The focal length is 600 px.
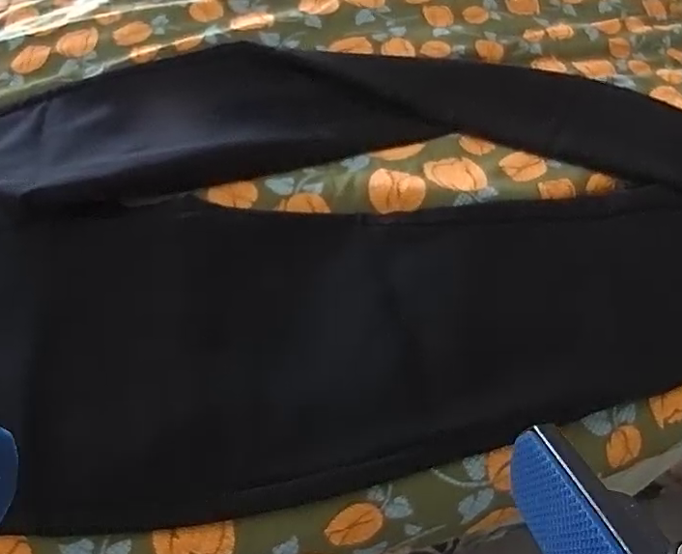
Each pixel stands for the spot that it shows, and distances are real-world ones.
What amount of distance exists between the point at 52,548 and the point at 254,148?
0.310 meters

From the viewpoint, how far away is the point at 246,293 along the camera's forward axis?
14.44 inches

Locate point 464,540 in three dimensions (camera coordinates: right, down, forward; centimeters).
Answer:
(7.8, 15.9, 33.3)

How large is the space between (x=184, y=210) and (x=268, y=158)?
3.05 inches

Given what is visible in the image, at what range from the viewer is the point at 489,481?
31.3 cm

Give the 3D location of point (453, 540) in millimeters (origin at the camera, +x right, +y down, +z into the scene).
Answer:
(71, 157, 329)

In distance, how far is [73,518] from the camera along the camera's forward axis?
11.00 inches

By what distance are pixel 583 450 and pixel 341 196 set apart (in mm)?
237

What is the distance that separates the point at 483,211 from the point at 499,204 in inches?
0.63

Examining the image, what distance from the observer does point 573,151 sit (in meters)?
0.459

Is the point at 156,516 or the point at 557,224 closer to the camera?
the point at 156,516

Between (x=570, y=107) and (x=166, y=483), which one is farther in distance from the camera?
(x=570, y=107)

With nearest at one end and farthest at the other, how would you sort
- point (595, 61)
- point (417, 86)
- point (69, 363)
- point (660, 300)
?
point (69, 363) → point (660, 300) → point (417, 86) → point (595, 61)

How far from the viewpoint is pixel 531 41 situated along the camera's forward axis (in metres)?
0.577

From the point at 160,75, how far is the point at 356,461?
0.393m

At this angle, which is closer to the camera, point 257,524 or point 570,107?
point 257,524

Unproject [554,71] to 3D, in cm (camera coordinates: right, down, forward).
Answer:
(21.3, -19.6, 53.3)

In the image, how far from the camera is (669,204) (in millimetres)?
426

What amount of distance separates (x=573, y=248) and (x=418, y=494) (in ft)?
0.667

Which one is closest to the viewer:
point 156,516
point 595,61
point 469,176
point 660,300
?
point 156,516

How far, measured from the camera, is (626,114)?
1.619ft

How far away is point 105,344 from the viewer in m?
0.335

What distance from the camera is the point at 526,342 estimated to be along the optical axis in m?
0.350
